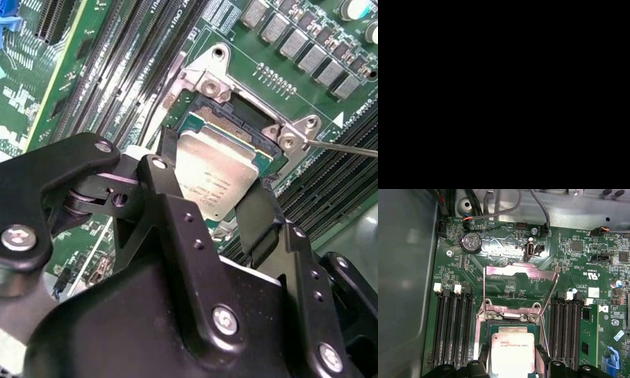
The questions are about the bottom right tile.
From the camera, how far is the cpu cover at <516, 268>? about 121 mm
What's the depth to the spot at pixel <595, 261>? about 180 mm
How far is the spot at pixel <424, 253> from me, looking through this camera? about 157 mm
Measured from the camera, is the spot at pixel <469, 329> farther than the spot at pixel <582, 208>? no
